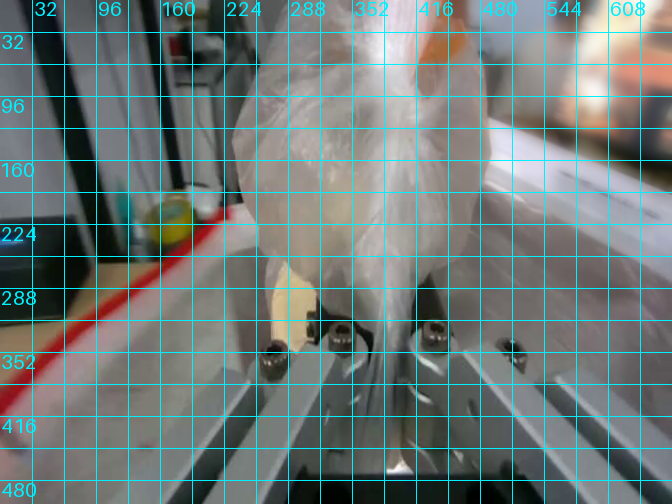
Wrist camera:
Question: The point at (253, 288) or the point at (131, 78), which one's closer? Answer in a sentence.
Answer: Of the point at (131, 78) and the point at (253, 288), the lower depth value goes to the point at (253, 288).

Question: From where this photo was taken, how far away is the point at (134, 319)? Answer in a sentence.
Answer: The camera is separated from the point at (134, 319) by 212 mm.

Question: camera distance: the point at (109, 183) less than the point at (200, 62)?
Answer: Yes.

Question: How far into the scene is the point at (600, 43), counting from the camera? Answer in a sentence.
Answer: The range from the camera to the point at (600, 43) is 971 mm.

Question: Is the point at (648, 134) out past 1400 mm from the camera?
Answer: No.

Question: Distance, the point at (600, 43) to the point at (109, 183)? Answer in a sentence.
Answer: Going straight from the point at (600, 43) to the point at (109, 183) covers 1459 mm.

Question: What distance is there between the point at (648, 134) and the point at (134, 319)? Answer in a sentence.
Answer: The vector from the point at (648, 134) to the point at (134, 319) has a length of 1251 mm.

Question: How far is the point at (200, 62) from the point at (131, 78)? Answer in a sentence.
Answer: Going straight from the point at (200, 62) to the point at (131, 78) covers 658 mm.

